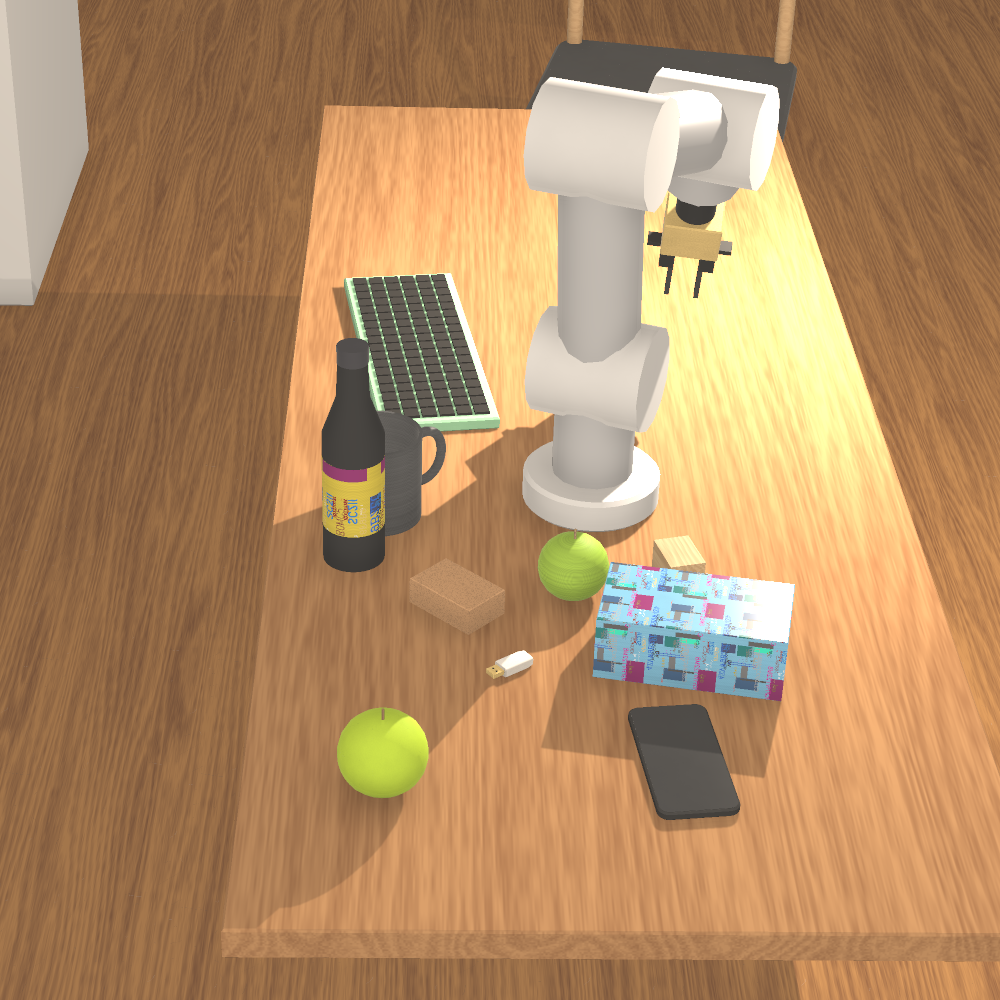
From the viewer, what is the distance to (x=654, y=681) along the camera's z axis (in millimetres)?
1949

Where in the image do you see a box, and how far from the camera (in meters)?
[457,596], 2.013 meters

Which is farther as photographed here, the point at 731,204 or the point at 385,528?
the point at 731,204

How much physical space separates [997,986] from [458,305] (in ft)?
3.389

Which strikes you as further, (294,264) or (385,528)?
(294,264)

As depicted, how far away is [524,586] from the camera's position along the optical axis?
6.826ft

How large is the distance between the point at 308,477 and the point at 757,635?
55.5 cm

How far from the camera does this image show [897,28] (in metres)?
5.456

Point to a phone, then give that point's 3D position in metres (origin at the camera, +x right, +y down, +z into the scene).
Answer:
(683, 762), at (0.156, 0.223, 1.846)

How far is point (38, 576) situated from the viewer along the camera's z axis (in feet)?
10.706

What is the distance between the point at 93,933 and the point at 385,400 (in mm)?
777

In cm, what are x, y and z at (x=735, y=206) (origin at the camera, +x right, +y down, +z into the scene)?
(31.0, -38.6, 285.3)

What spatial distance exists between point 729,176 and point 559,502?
1.198 feet

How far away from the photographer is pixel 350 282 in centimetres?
259.7

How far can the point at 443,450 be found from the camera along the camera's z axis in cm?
219.1

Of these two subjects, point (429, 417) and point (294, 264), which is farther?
point (294, 264)

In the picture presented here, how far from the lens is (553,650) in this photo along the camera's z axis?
199.3 cm

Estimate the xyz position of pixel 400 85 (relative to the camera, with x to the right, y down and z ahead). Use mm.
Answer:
(-230, -960, 5023)

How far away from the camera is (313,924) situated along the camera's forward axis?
1.676 metres
